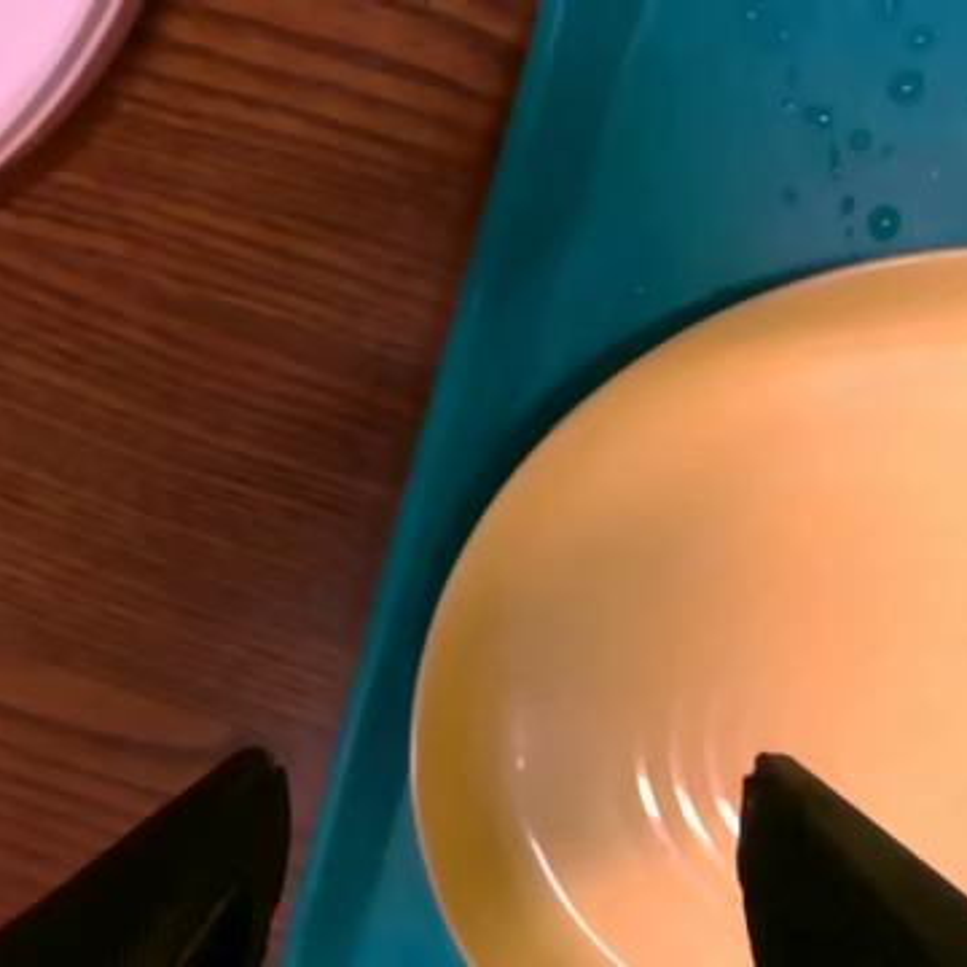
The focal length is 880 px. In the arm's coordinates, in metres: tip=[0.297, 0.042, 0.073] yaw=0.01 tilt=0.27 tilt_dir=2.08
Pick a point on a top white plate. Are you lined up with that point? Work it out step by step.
Top white plate: pixel (807, 554)
Going straight down, the gripper lands at: (558, 588)
Offset right in the picture ≈ 0.044 m
Offset up in the picture ≈ 0.008 m
Picture right, in the arm's axes = (cos(yaw), sin(yaw)) = (cos(0.01), sin(0.01)) = (1.000, 0.010)
Picture up, in the arm's axes = (-sin(yaw), cos(yaw)) = (-0.010, 1.000)
Move = offset right · picture right + offset up · picture up = 0.044 · (1.000, 0.010) + 0.008 · (-0.010, 1.000) = (0.044, 0.008) m
Goal = tip + move = (0.297, 0.042) + (0.044, 0.008) = (0.341, 0.050) m
Distance to move = √(0.044² + 0.008²) = 0.045 m
Lined up (within 0.02 m)? 0.045 ≥ 0.02, so no
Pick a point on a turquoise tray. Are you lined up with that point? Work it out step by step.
Turquoise tray: pixel (758, 143)
Going straight down, the gripper lands at: (558, 588)
Offset right in the picture ≈ 0.032 m
Offset up in the picture ≈ 0.079 m
Picture right, in the arm's axes = (cos(yaw), sin(yaw)) = (cos(0.01), sin(0.01)) = (1.000, 0.010)
Picture up, in the arm's axes = (-sin(yaw), cos(yaw)) = (-0.010, 1.000)
Move = offset right · picture right + offset up · picture up = 0.032 · (1.000, 0.010) + 0.079 · (-0.010, 1.000) = (0.031, 0.079) m
Goal = tip + move = (0.297, 0.042) + (0.031, 0.079) = (0.328, 0.121) m
Distance to move = √(0.031² + 0.079²) = 0.085 m
Lined up (within 0.02 m)? 0.085 ≥ 0.02, so no
